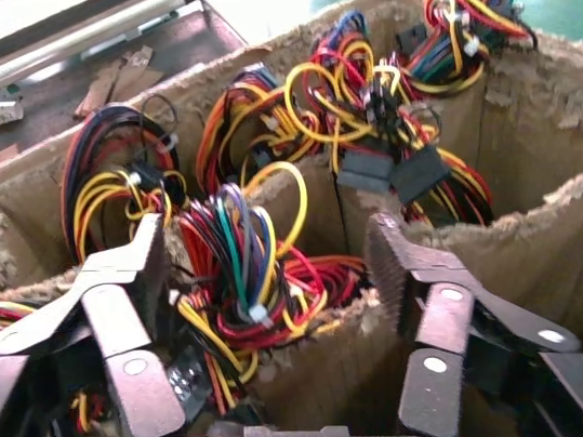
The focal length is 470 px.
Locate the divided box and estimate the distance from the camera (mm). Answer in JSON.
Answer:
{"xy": [574, 223], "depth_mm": 217}

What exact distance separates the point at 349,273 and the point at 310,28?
0.529 ft

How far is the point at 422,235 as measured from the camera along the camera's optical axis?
203 millimetres

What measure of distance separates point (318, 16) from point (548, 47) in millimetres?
128

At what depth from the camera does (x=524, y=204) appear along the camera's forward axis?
0.275 metres

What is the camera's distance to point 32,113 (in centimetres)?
134.7

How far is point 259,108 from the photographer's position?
24.5 centimetres

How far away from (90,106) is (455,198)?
1287mm

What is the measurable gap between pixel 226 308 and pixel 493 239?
0.372 ft

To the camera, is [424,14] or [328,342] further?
[424,14]

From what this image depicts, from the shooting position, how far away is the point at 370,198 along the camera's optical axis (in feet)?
0.730

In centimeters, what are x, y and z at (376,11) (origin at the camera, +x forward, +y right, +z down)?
(30.0, 5.2, -12.9)

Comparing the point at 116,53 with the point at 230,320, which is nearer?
the point at 230,320

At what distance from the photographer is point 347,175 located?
225 millimetres

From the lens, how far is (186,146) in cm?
29.3

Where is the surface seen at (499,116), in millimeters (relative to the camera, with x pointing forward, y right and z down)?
(260, 107, -54)

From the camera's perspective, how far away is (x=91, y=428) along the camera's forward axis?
165 mm

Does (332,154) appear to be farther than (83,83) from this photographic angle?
No
